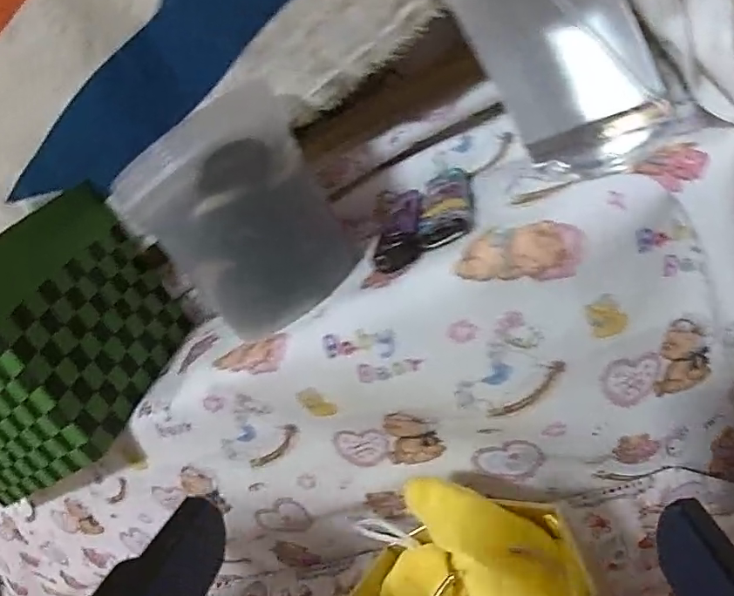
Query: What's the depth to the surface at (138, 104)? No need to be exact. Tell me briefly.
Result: 29 centimeters, roughly.
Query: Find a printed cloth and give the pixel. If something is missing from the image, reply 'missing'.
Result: (534, 373)
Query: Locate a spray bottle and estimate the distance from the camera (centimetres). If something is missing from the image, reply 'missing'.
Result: missing
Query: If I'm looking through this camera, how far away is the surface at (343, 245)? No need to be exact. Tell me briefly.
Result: Around 26 centimeters.
